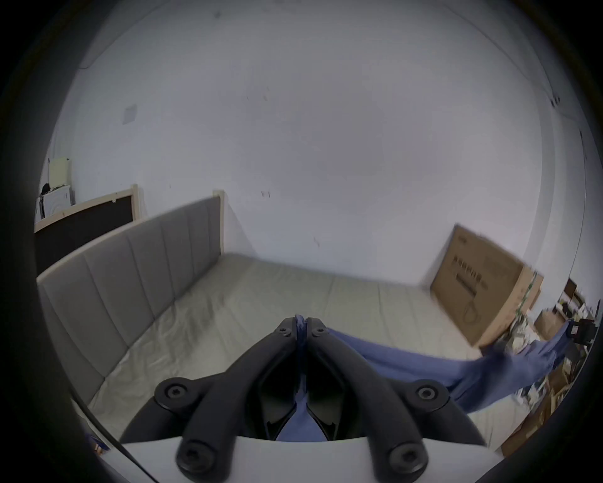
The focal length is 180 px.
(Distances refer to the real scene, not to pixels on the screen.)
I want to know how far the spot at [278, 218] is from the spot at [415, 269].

38.5 in

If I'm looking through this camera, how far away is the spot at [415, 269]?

41.7 in

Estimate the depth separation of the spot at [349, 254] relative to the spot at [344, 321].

13.8 in

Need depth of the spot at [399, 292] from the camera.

38.5 in

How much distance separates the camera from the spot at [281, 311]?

28.0 in

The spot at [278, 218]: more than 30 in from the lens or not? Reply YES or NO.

YES

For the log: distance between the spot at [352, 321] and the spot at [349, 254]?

17.6 in

